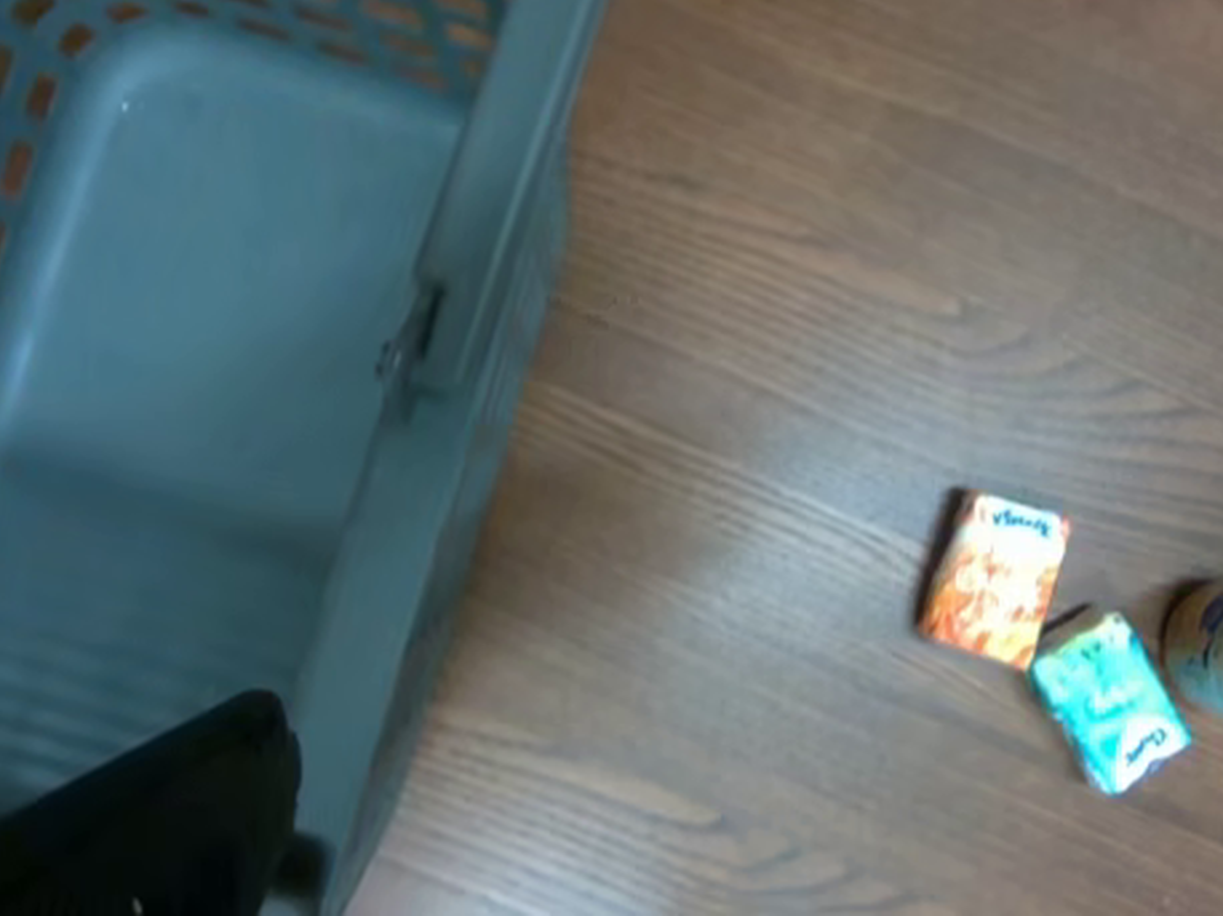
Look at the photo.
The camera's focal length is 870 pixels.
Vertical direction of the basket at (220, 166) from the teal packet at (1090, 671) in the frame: up
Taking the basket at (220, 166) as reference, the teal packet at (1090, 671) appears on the right side in the photo.
